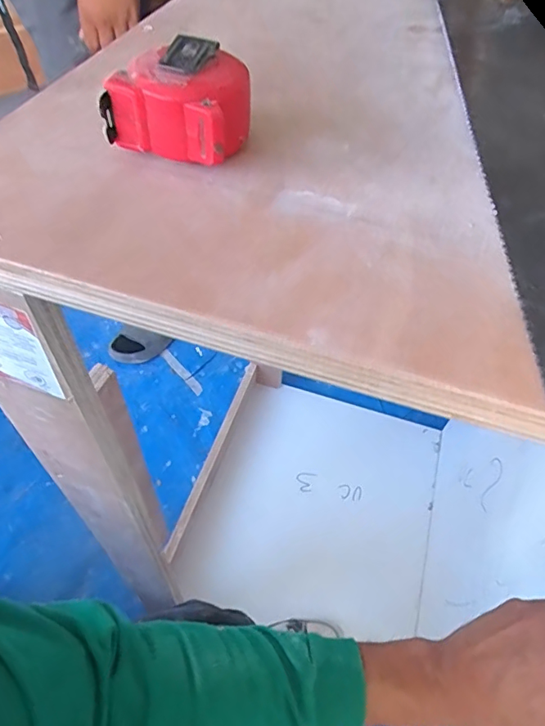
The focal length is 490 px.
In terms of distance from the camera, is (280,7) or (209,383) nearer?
(280,7)

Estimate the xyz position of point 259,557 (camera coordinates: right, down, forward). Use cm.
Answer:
(-2.6, 40.5, 101.1)

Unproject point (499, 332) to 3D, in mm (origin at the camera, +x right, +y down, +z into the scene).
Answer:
(90, -12, 192)

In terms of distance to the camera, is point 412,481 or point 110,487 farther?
point 412,481

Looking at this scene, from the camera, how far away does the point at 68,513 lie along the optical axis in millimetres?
984

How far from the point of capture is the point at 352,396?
116.2cm

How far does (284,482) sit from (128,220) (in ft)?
2.889

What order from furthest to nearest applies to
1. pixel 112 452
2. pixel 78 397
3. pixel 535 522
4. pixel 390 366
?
pixel 535 522, pixel 112 452, pixel 78 397, pixel 390 366

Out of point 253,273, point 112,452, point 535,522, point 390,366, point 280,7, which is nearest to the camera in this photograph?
point 390,366

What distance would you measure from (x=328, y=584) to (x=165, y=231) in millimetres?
947

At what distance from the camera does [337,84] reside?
0.321 meters

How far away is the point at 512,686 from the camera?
1.051 feet

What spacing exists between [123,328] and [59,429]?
0.919 metres

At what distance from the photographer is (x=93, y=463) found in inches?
14.70

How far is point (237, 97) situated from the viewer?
0.236 m

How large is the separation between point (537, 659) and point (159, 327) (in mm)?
319

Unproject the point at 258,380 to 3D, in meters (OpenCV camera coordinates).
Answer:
(-0.032, 0.042, 1.163)

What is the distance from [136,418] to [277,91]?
94.5 cm

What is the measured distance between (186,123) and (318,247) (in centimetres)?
8.6

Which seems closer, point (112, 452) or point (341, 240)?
point (341, 240)

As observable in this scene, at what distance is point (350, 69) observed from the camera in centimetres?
33.8

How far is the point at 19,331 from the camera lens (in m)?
0.243

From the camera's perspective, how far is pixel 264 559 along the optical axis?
1.012 m
